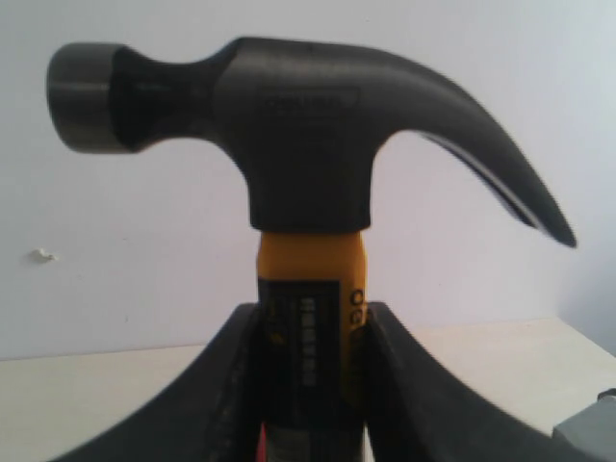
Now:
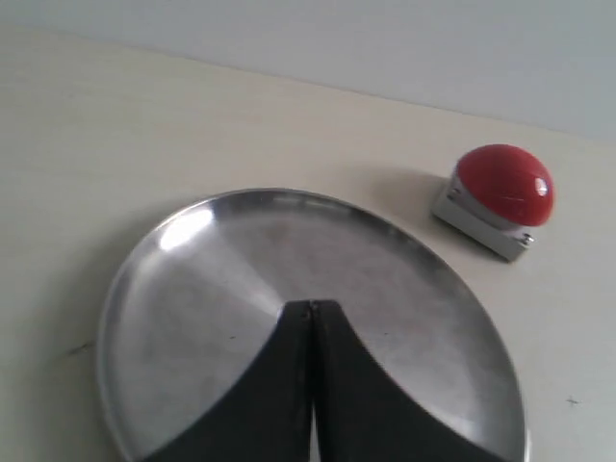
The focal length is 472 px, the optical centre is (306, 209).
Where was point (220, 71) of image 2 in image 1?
out of view
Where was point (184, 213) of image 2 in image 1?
out of view
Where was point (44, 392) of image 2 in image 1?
out of view
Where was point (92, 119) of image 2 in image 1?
out of view
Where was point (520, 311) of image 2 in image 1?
out of view
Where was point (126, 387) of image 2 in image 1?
out of view
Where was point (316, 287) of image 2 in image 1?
out of view
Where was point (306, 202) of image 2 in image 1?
out of view
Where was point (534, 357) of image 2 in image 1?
out of view
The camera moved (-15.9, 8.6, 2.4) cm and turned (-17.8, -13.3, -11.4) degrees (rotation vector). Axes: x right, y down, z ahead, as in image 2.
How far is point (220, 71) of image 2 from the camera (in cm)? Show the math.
Same point in image 1: out of view, so can't triangulate
Depth: about 52.3 cm
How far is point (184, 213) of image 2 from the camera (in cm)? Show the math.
Same point in image 1: out of view, so can't triangulate
Depth: about 33.2 cm
